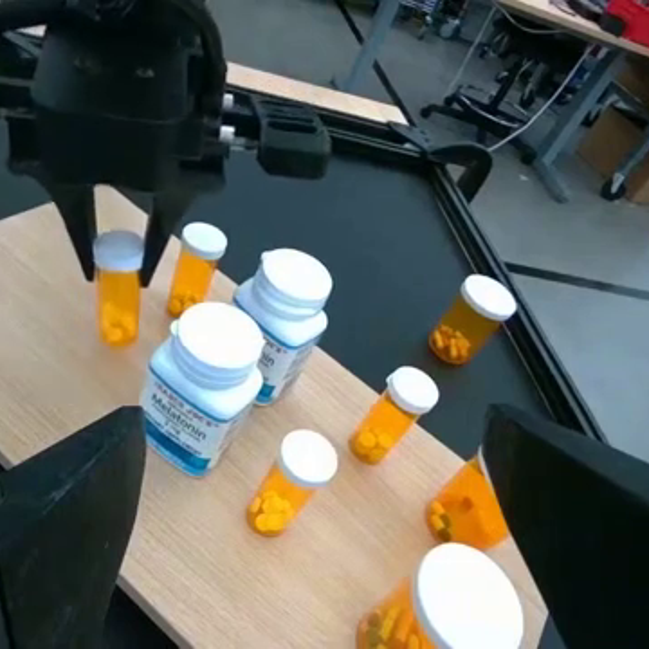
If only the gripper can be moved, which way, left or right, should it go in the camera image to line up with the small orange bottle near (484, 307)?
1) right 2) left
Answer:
1) right
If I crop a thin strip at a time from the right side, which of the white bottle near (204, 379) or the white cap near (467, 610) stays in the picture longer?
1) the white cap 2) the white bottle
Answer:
2) the white bottle
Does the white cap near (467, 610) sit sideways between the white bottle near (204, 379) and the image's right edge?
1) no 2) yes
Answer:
2) yes
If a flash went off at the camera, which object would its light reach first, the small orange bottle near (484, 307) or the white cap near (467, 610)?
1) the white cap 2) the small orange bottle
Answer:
1) the white cap
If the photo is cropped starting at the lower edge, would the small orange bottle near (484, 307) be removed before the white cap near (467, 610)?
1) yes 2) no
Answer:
2) no
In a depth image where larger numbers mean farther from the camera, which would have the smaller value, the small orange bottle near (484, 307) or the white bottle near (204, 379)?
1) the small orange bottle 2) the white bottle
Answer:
2) the white bottle
